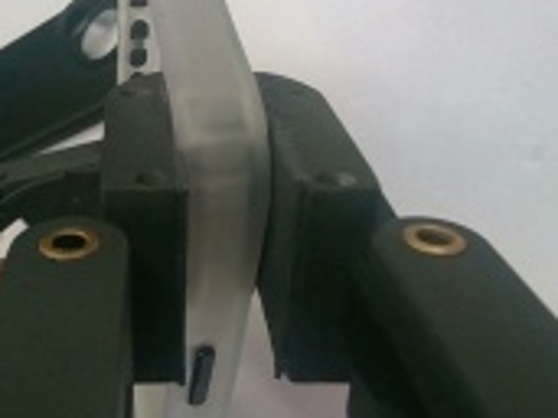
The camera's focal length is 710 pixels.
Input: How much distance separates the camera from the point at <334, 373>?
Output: Somewhere near 89 mm.
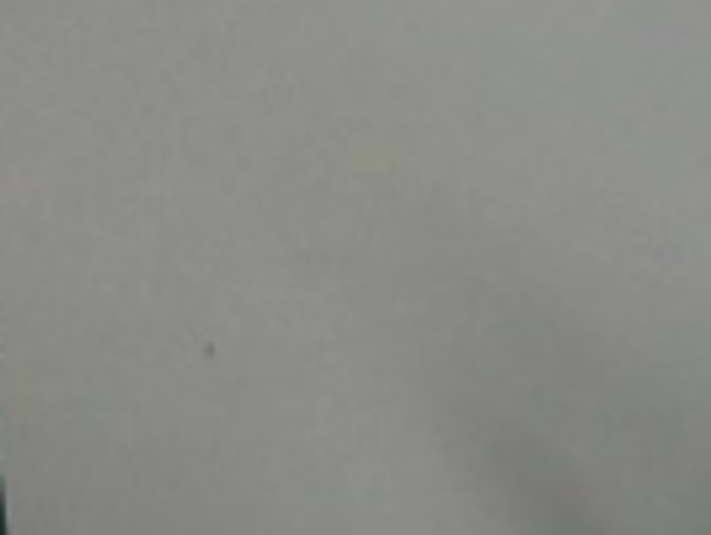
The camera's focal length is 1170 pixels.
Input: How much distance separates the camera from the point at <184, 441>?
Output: Somewhere near 181 mm.
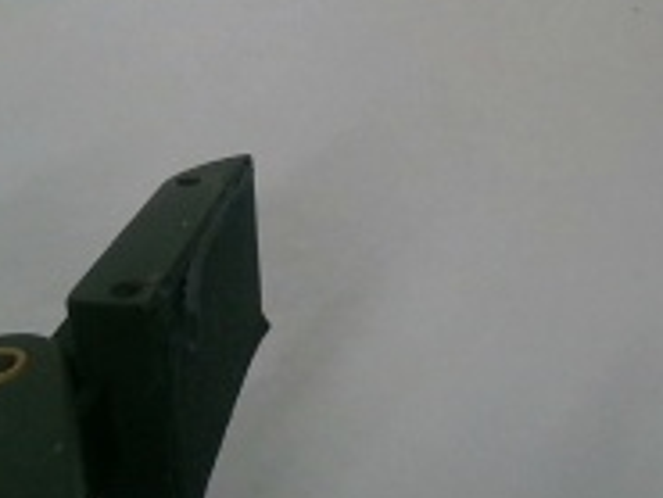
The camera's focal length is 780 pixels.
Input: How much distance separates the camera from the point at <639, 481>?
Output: Somewhere near 171 mm.
